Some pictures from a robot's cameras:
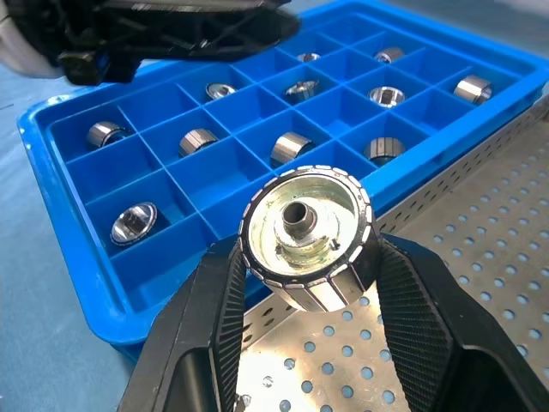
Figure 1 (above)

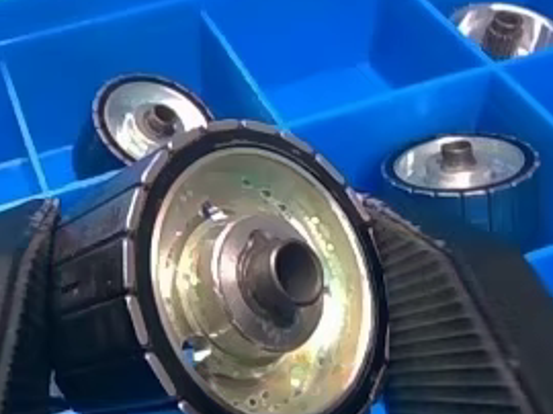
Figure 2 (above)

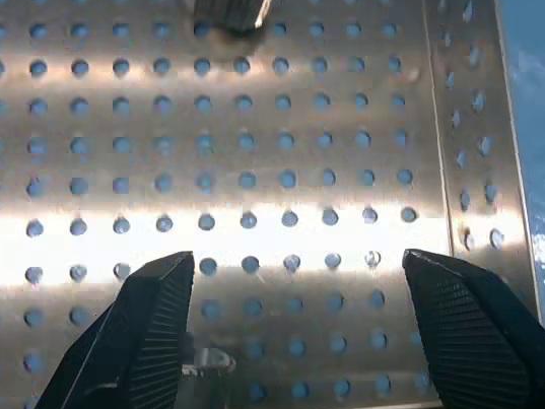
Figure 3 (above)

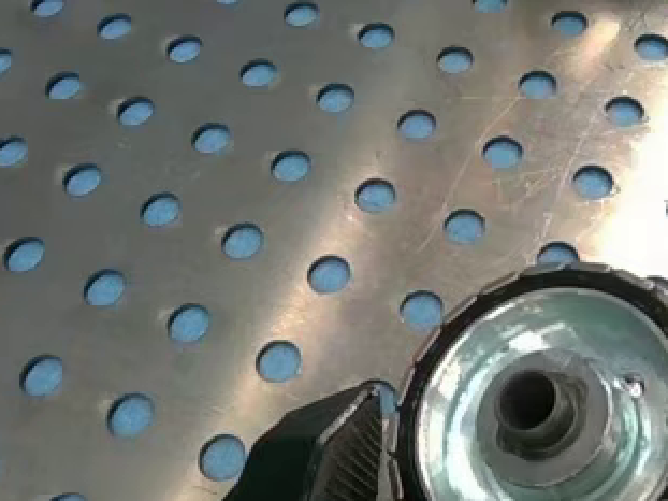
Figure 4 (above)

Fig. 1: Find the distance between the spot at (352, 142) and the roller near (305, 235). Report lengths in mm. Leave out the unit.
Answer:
192
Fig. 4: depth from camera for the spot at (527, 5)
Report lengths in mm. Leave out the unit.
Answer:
153
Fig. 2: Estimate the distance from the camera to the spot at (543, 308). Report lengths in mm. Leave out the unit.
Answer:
79
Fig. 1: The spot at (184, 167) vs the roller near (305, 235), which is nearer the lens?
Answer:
roller near (305, 235)
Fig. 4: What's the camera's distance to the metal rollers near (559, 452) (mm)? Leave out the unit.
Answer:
90
